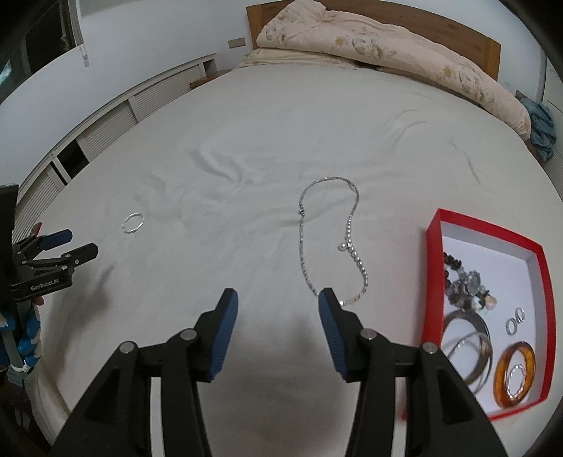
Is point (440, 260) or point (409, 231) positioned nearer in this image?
point (440, 260)

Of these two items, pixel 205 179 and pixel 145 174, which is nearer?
pixel 205 179

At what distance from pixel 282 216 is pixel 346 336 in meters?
0.180

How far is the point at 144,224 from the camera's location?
0.884 feet

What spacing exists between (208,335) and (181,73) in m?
1.941

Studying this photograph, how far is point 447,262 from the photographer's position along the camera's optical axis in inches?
6.89

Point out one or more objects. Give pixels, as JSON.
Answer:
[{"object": "red box", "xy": [535, 246]}, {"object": "silver necklace", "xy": [349, 245]}, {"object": "amber bangle", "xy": [516, 373]}]

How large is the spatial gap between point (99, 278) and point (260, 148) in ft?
1.069

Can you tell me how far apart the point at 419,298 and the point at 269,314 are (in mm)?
141

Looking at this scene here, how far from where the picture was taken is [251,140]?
1.205 feet

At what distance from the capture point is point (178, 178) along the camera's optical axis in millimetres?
325

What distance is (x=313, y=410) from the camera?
12.5 centimetres

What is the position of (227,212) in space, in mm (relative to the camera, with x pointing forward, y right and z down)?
(259, -62, -30)

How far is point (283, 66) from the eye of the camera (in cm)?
87.7

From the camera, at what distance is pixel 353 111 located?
1.380 feet

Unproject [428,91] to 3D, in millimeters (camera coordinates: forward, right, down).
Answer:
(592, 636, -615)

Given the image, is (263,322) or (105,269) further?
(105,269)

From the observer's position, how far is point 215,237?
0.238 meters
